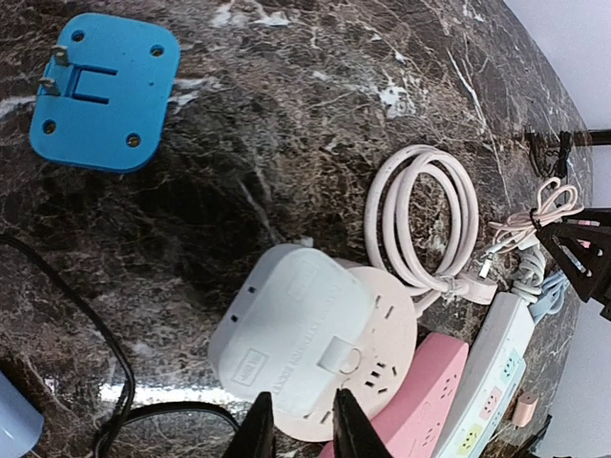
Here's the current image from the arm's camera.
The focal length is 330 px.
Q: hey which is further back, pixel (111, 360) or pixel (258, 36)
Answer in JSON.
A: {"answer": "pixel (258, 36)"}
Q: Looking at this photo, what's the depth of pixel (529, 349) (millimeters)? Answer in JSON.
A: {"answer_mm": 365}
Q: Say the depth of pixel (42, 263). Measure in millimeters. Answer in JSON.
A: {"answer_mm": 100}
Q: camera to pixel (279, 182) distance pls
Measure in millimeters. Answer in JSON.
A: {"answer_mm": 163}
Q: Depth reading at pixel (305, 152) (millimeters)? Answer in JSON.
A: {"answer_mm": 169}
